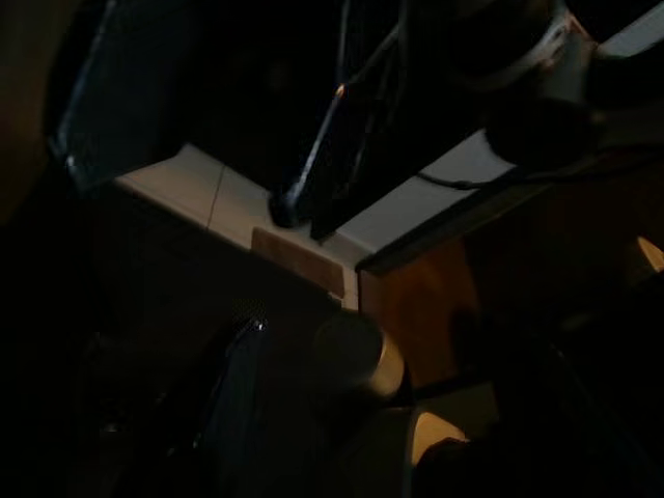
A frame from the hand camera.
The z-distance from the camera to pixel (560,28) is 0.21 m.
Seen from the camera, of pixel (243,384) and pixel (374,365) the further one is pixel (374,365).
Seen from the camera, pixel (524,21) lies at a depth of 0.21 m.
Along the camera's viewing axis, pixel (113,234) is 0.85 m out.
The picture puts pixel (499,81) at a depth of 0.23 m.
